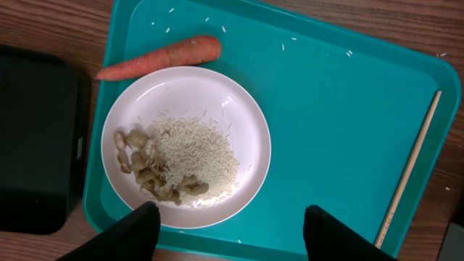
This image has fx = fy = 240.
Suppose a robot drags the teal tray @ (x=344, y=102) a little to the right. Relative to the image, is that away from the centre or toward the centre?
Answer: away from the centre
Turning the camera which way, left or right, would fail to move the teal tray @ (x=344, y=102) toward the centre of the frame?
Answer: left
